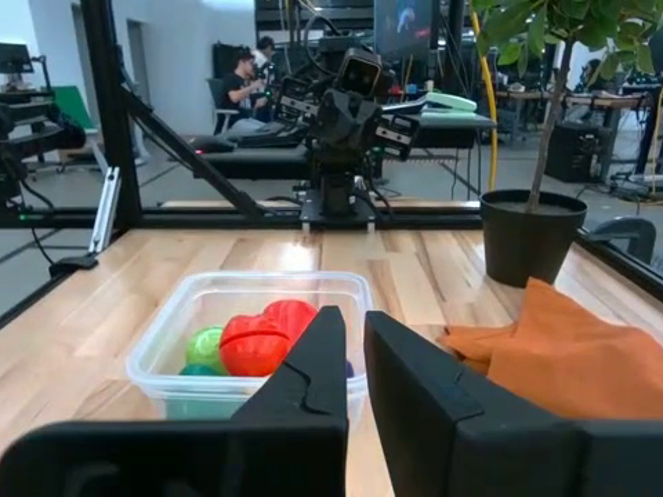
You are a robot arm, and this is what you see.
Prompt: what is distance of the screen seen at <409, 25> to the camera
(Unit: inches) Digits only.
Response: 54.1

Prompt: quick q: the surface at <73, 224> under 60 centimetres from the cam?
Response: No.

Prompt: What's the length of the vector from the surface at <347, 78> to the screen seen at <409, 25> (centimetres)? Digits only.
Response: 94.3

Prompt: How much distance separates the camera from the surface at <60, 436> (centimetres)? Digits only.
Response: 3.4

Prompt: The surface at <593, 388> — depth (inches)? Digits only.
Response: 13.3

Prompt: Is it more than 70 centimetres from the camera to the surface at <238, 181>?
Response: Yes.

